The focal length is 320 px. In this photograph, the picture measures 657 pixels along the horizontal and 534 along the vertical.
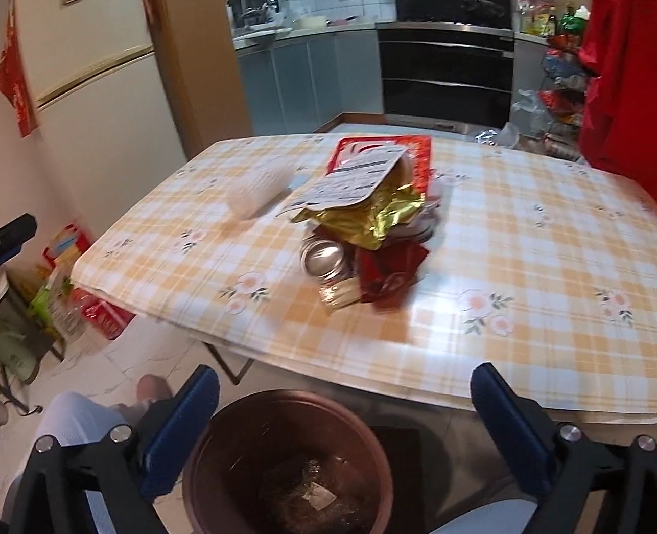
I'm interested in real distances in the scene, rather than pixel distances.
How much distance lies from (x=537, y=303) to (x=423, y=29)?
2015 mm

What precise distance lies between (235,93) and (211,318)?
46.44 inches

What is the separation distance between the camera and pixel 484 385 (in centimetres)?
9.2

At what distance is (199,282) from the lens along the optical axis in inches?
15.86

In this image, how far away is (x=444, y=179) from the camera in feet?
1.673

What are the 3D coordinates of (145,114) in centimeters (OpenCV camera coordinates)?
(-65.9, -54.7, 88.9)

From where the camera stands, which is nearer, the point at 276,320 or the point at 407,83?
the point at 276,320

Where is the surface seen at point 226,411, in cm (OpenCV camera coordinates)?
(-13.8, 19.0, 37.2)

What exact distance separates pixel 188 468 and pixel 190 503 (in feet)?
0.163

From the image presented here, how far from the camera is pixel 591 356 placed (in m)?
0.231

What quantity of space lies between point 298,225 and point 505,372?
338 mm

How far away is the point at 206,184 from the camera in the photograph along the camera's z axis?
0.633 meters

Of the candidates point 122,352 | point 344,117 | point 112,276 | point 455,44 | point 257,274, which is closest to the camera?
point 257,274

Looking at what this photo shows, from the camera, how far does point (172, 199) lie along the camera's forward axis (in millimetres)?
619

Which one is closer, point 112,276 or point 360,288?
point 360,288

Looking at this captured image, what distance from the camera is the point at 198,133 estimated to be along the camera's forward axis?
1079mm

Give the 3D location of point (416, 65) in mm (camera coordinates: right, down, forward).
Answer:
(564, -1353, 1731)

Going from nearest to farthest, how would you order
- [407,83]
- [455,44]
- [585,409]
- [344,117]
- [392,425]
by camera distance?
[585,409], [392,425], [455,44], [407,83], [344,117]

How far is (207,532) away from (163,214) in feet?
1.836

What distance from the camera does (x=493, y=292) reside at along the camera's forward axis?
318mm

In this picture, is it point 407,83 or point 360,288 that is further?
point 407,83

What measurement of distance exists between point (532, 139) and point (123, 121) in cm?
180.9

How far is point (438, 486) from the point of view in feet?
1.785
